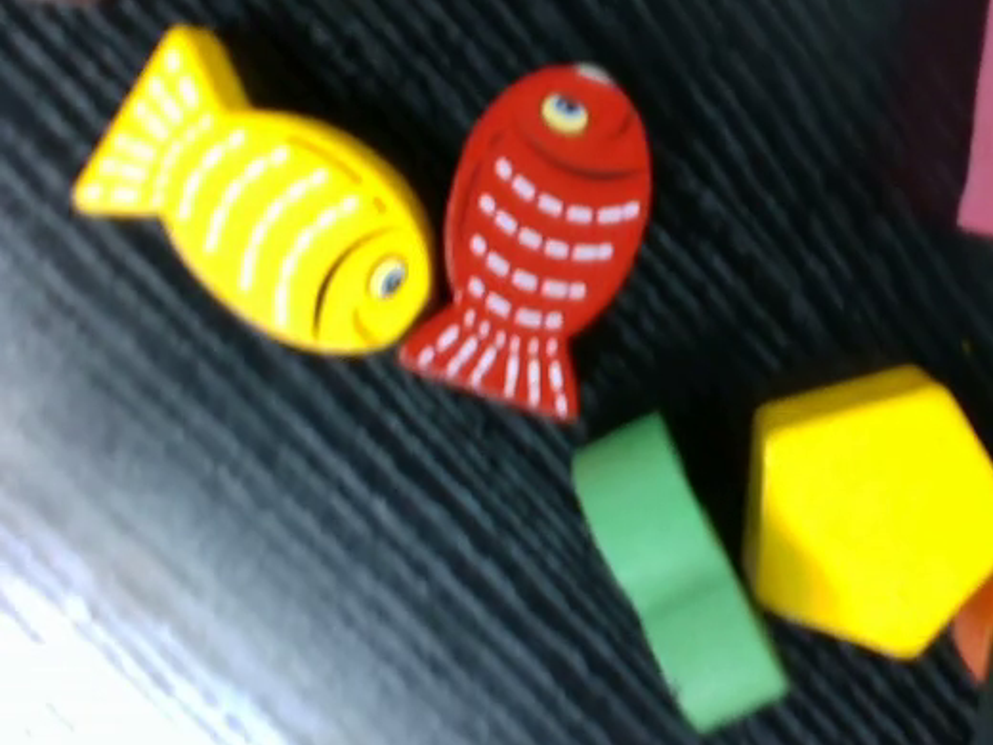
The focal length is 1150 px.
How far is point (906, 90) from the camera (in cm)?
14.8
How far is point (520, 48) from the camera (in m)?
0.14
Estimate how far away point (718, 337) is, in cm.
15.4
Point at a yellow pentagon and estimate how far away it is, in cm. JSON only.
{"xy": [869, 510], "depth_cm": 14.3}
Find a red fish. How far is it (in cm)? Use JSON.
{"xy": [531, 243], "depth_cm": 13.8}
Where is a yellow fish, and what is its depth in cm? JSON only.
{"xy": [258, 216], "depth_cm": 13.5}
